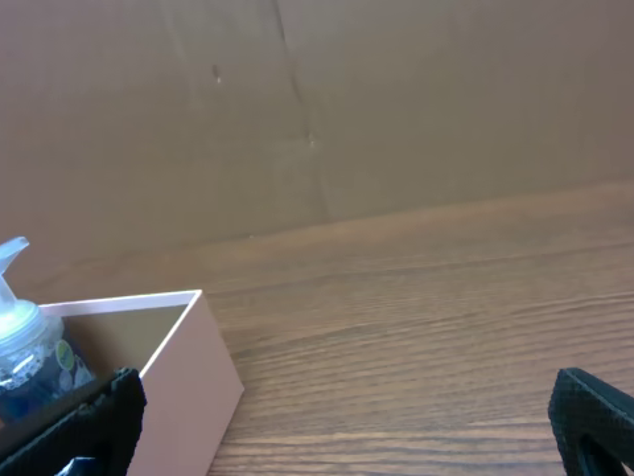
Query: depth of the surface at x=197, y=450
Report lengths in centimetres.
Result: 29.4 cm
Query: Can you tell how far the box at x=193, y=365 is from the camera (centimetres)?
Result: 30.2 cm
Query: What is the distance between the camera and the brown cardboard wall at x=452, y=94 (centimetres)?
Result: 53.4 cm
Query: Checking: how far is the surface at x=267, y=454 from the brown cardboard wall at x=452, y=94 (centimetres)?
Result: 45.5 cm
